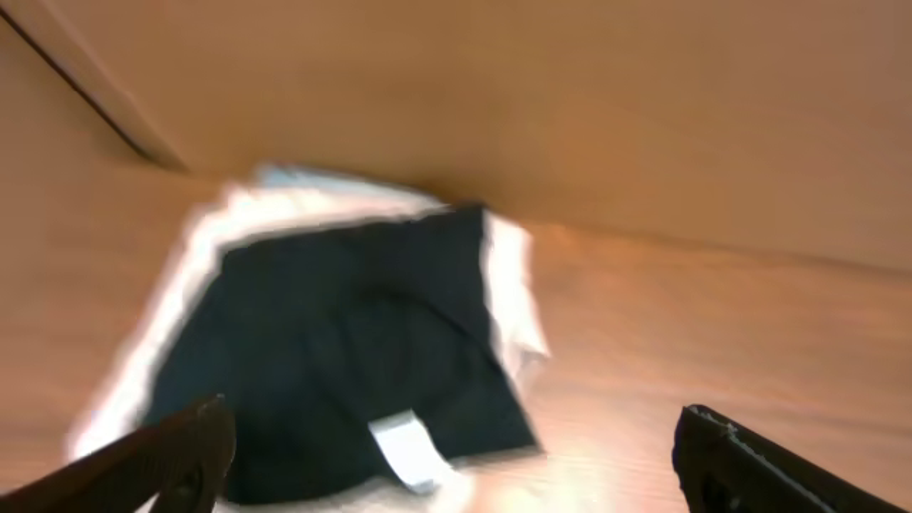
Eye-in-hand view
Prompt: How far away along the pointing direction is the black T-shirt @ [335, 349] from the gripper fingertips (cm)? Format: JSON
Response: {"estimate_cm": 15.5}

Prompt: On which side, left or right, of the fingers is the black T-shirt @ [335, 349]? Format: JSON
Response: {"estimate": "left"}

